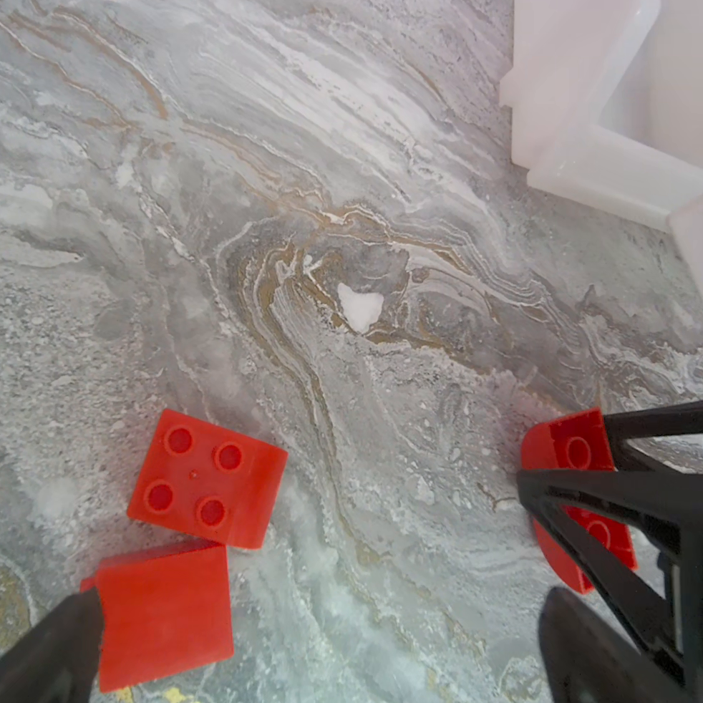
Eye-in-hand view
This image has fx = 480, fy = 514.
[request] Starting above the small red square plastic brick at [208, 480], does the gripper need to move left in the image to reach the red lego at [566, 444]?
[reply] no
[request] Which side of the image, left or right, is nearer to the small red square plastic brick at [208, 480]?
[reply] left
